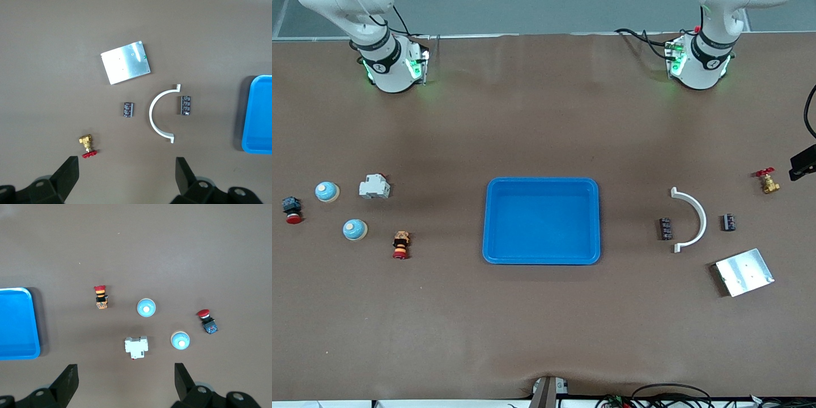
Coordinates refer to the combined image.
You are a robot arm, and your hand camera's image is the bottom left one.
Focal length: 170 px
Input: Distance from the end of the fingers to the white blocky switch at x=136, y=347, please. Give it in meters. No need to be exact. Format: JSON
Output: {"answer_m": 0.40}
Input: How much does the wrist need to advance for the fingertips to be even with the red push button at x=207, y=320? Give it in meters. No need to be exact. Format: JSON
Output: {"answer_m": 0.37}
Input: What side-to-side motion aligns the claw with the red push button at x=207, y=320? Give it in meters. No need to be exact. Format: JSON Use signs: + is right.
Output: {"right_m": 0.25}
